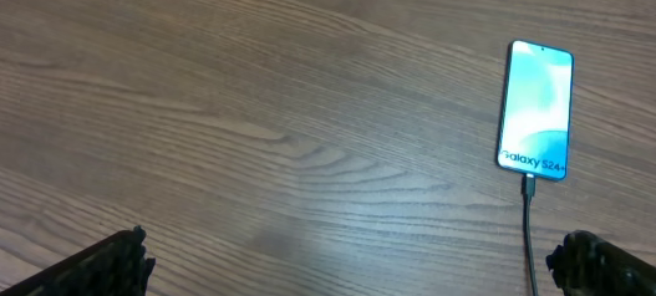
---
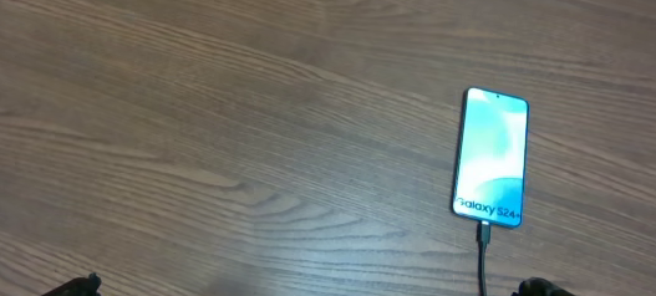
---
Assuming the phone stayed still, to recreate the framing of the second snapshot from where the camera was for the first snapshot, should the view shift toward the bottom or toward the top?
toward the top

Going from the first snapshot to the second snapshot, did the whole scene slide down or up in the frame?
down

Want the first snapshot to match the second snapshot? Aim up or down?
up

